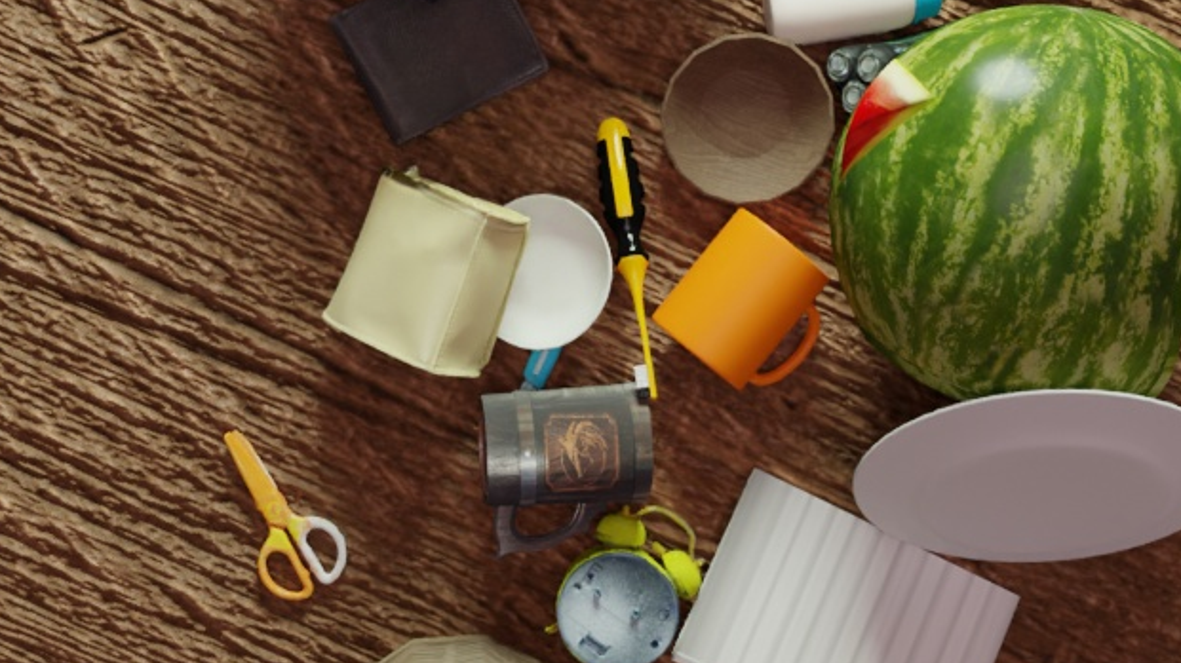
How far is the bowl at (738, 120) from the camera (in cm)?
118.2
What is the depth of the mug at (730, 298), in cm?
117.9
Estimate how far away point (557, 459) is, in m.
1.12
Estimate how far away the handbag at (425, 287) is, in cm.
115.0
